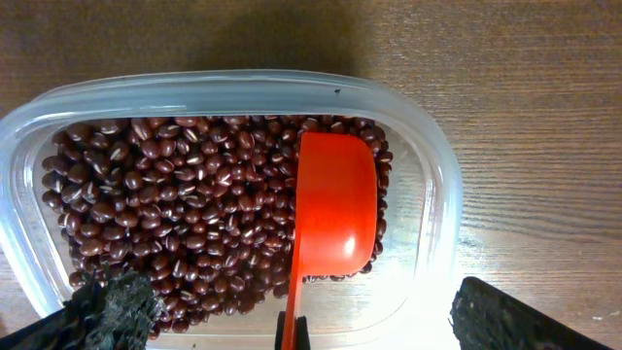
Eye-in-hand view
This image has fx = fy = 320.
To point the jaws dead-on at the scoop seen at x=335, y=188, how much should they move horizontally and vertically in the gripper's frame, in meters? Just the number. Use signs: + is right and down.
0.010, -0.021
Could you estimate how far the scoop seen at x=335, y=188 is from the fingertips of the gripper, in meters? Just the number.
0.035
